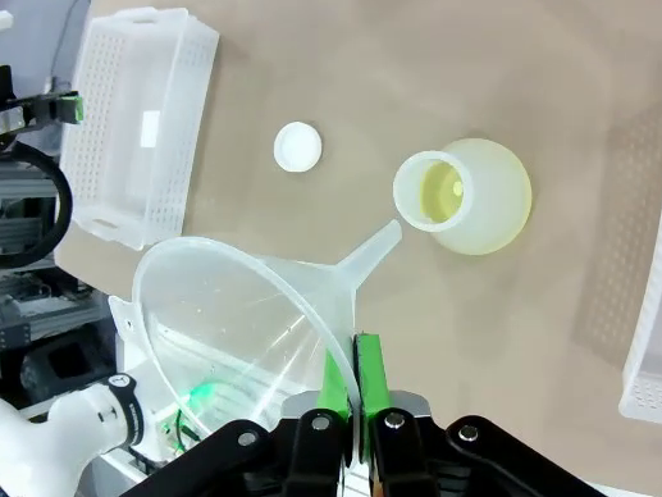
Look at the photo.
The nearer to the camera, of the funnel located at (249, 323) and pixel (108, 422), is the funnel located at (249, 323).
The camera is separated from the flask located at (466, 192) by twenty-six centimetres.
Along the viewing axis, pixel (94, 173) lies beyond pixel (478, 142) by twenty-five centimetres.
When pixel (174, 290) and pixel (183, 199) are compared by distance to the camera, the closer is pixel (174, 290).
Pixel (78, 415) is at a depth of sixty centimetres.
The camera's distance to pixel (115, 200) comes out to sixty-four centimetres.
